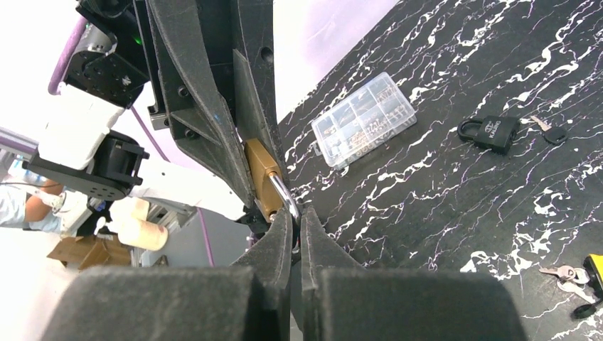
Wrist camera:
What's the z-distance of the black padlock from the camera (inches)? No need to be exact.
19
The black padlock — how long is it (inches)? No need to be exact.
3
What distance separates the key near 553,133 from the camera (inches)? No need to be exact.
18
To pick up the black padlock, how wide is it across (inches)? No need to be exact.
2
